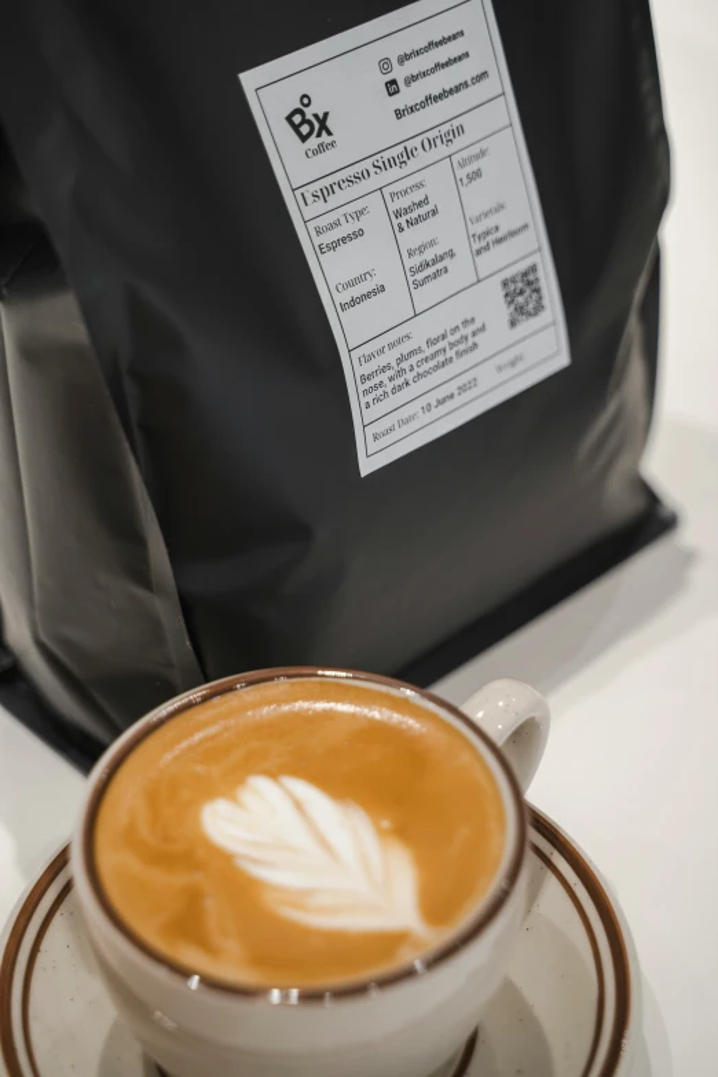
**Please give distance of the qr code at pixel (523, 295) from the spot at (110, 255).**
Approximately 5.5 in.

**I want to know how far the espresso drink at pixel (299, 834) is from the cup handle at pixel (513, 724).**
Approximately 2.3 in.

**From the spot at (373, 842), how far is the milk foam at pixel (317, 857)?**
Approximately 0.5 in.

